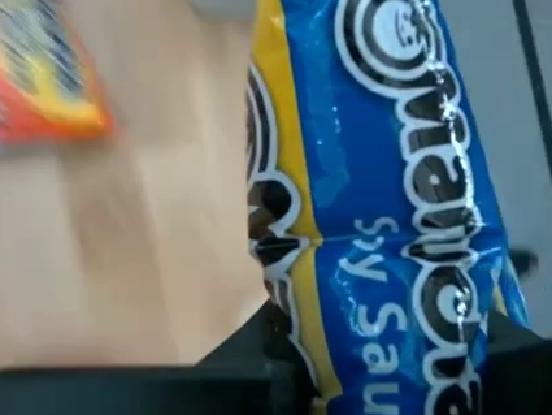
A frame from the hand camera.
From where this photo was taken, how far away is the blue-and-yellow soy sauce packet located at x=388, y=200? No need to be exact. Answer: Estimated at 6 cm.
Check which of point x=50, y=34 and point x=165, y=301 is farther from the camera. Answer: Looks like point x=165, y=301.
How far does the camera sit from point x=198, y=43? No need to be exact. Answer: Approximately 31 cm.
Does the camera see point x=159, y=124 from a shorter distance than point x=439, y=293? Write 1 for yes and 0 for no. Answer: 0
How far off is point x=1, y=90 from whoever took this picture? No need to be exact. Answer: Around 24 cm.
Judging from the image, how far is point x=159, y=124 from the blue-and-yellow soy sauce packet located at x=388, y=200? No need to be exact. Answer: It comes to 26 cm.
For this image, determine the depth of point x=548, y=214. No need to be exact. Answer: Estimated at 151 cm.
